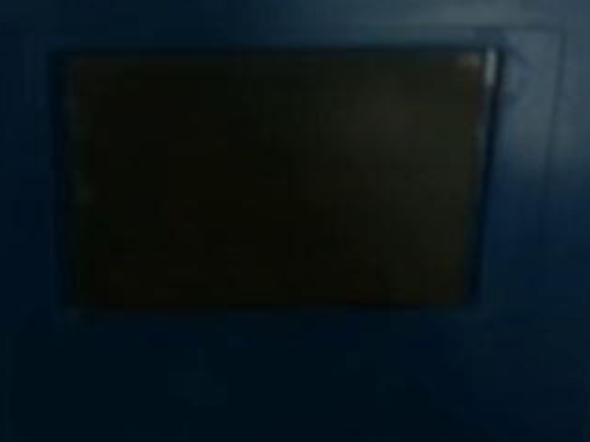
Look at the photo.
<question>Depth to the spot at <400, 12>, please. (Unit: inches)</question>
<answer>3.1</answer>
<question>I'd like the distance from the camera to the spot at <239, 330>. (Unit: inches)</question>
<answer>3.4</answer>
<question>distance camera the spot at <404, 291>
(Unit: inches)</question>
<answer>3.4</answer>
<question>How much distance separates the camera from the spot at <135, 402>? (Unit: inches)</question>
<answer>3.5</answer>
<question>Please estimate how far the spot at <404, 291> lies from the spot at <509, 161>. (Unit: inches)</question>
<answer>0.5</answer>
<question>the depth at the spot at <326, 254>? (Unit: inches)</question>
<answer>3.3</answer>
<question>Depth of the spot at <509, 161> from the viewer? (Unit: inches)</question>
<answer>3.3</answer>
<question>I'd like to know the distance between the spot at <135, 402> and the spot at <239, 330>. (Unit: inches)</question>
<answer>0.4</answer>
